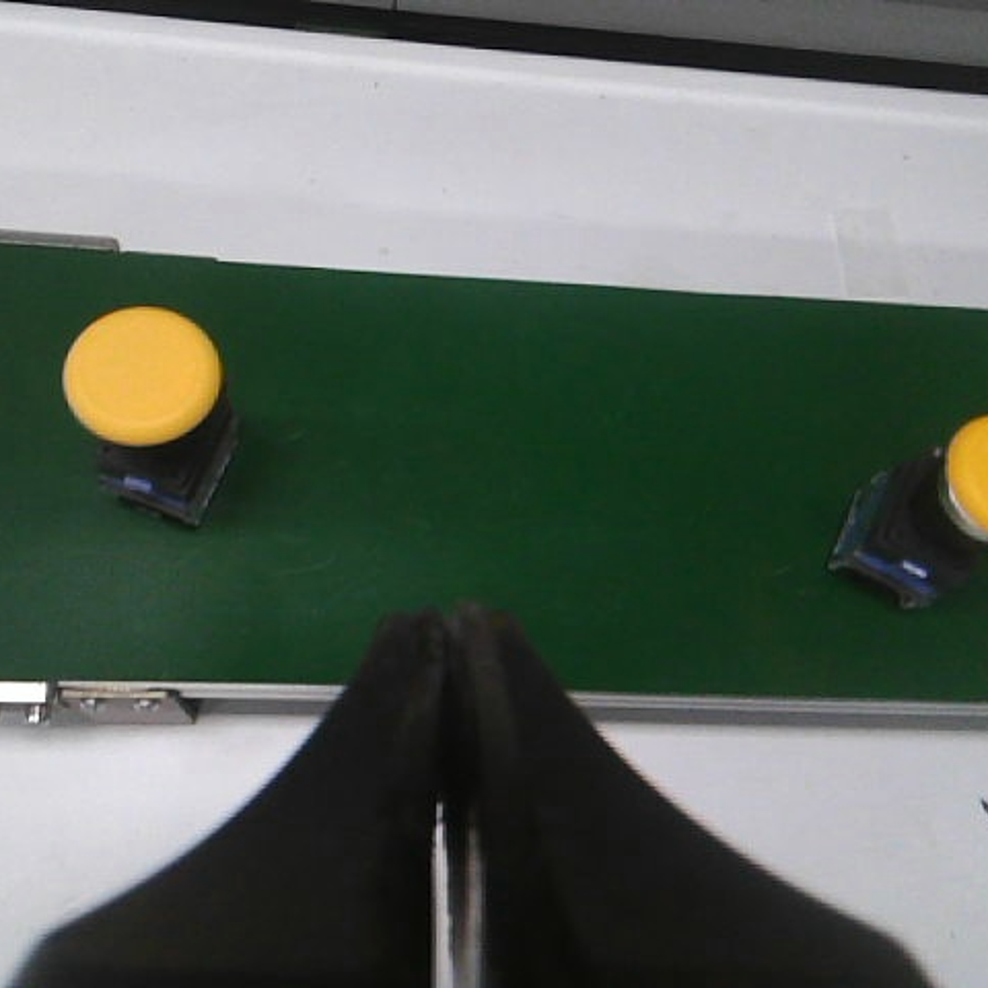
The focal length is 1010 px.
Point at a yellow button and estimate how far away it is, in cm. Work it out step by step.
Pixel: (143, 371)
Endpoints: (89, 429), (194, 324)
Size in the image = √((194 - 89)² + (429 - 324)²) = 148 px
Real size ≈ 3.8 cm
Depth = focal length × real size / size in the image = 1010 × 3.8 / 148 = 25.9 cm
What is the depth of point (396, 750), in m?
0.087
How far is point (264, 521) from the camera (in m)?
0.323
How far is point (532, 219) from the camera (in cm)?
45.5
